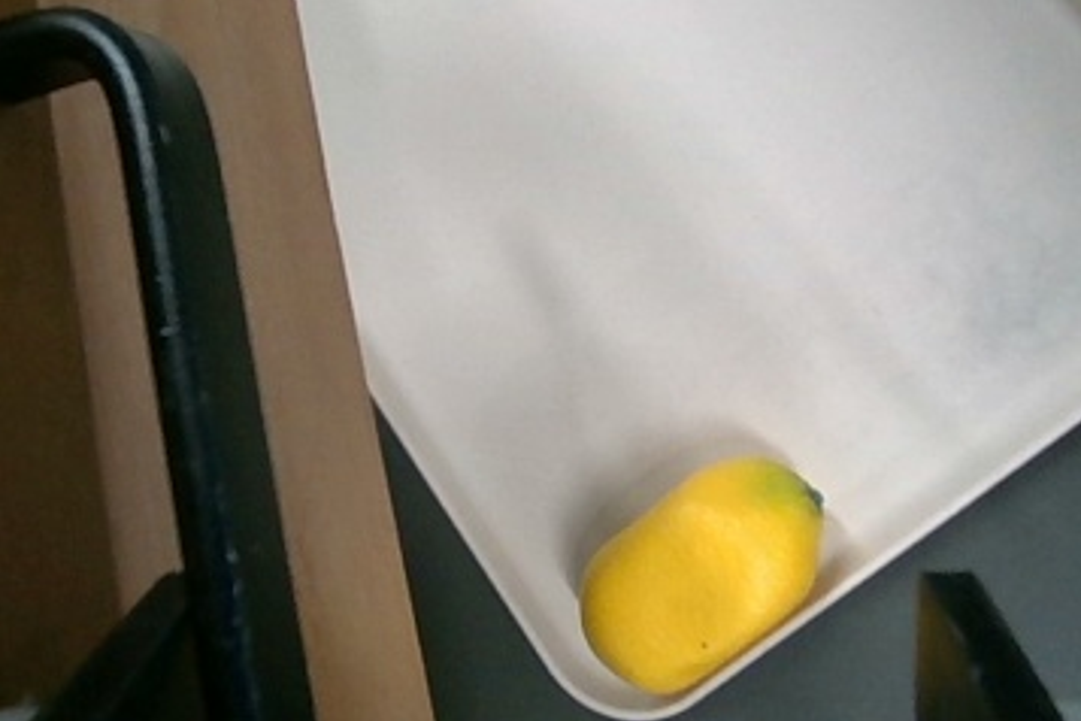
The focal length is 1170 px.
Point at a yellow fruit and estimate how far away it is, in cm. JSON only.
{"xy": [713, 568], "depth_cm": 33.7}
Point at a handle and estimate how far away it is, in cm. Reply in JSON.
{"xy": [25, 56], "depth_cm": 15.4}
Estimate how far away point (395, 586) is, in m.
0.234
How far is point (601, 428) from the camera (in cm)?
39.3
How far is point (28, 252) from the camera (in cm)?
16.0
